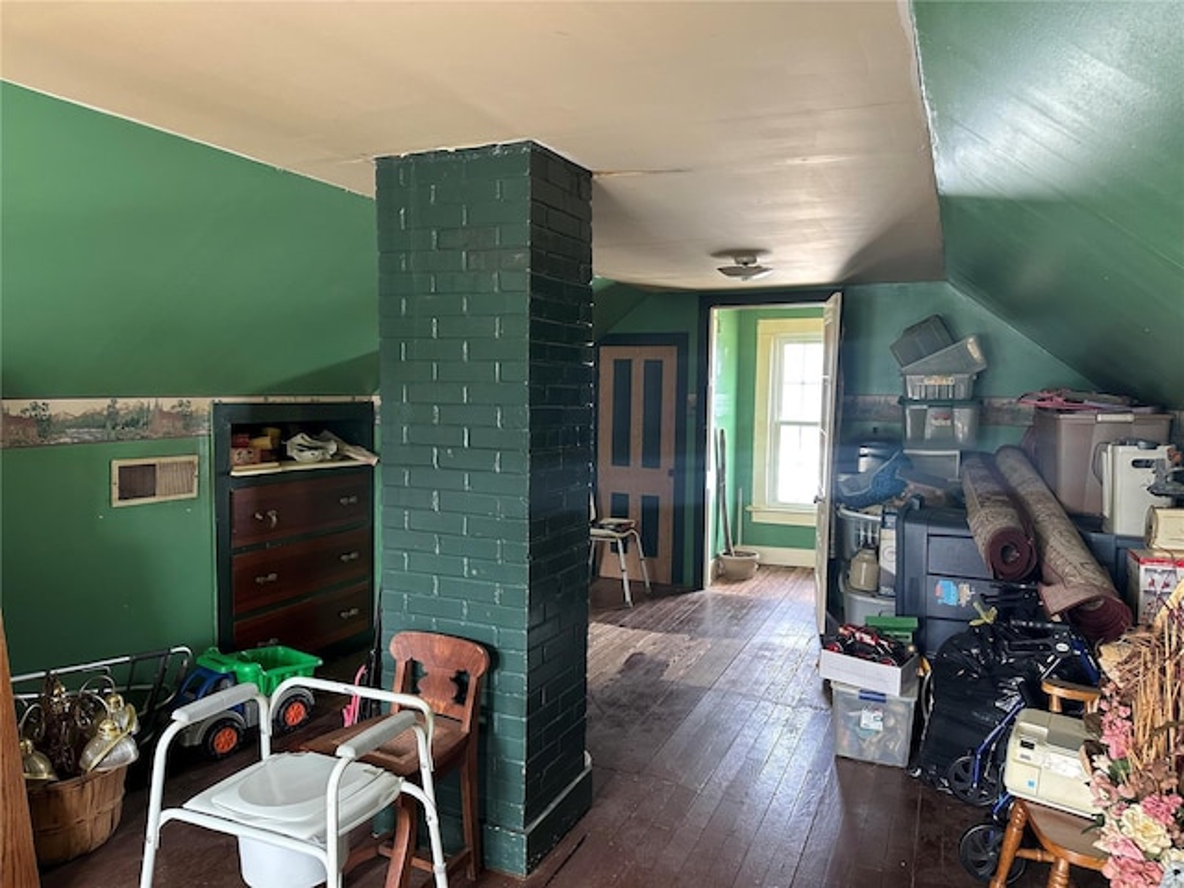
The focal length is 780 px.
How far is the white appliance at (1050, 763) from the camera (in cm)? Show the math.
Edge pixels: (1050, 712), (1050, 808)
True span ≈ 26.1 cm
Span in pixels = 808 − 712 = 96 px
Depth = focal length × true span ÷ span in pixels = 780 × 26.1 ÷ 96 = 212.1 cm
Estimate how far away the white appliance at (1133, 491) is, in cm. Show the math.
Edge pixels: (1133, 441), (1133, 537)
True span ≈ 37.6 cm
Span in pixels = 537 − 441 = 96 px
Depth = focal length × true span ÷ span in pixels = 780 × 37.6 ÷ 96 = 305.5 cm
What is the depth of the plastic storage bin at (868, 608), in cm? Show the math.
Edge pixels: (842, 605), (895, 614)
True span ≈ 27.8 cm
Span in pixels = √((895 − 842)² + (614 − 605)²) = 54 px
Depth = focal length × true span ÷ span in pixels = 780 × 27.8 ÷ 54 = 401.6 cm
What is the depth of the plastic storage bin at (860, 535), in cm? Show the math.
Edge pixels: (845, 507), (845, 561)
True span ≈ 30.5 cm
Span in pixels = 561 − 507 = 54 px
Depth = focal length × true span ÷ span in pixels = 780 × 30.5 ÷ 54 = 440.6 cm
